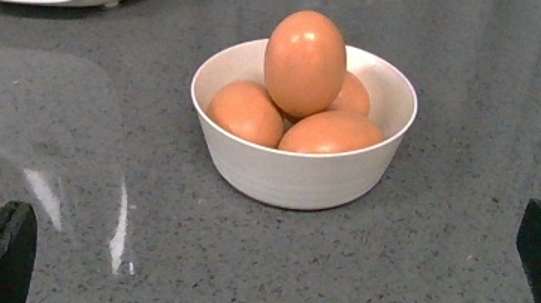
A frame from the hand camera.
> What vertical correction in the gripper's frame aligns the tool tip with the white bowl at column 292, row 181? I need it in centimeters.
down: 11
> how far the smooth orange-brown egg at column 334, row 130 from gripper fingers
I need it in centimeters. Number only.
20
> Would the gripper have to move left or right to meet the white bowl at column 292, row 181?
right
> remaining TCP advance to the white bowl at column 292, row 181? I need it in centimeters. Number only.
15
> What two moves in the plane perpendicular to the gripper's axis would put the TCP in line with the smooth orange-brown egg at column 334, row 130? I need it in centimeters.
right: 5; down: 9
